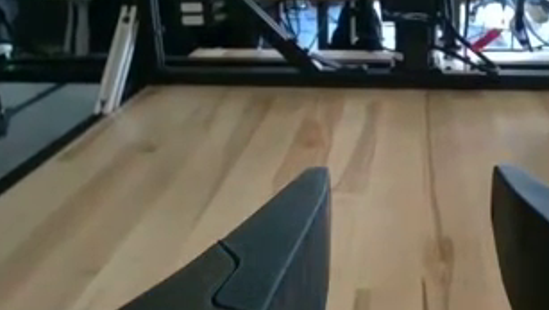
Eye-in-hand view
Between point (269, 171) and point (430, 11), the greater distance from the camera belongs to point (430, 11).
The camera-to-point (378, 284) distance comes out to 38.6 centimeters.
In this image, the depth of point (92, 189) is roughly 54.1 centimeters.
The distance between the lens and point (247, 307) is 6.2 centimeters.
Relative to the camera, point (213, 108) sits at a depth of 72.0 centimeters.
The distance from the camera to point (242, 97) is 74.9 centimeters.
